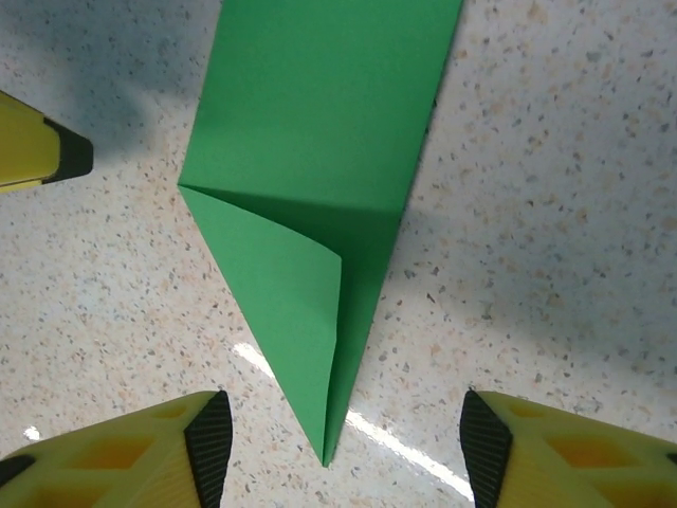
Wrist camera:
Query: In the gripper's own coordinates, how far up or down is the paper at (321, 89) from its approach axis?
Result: Up by 5.9 cm
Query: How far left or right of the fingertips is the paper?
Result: Left by 1.0 cm
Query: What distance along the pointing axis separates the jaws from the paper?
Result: About 11.6 cm
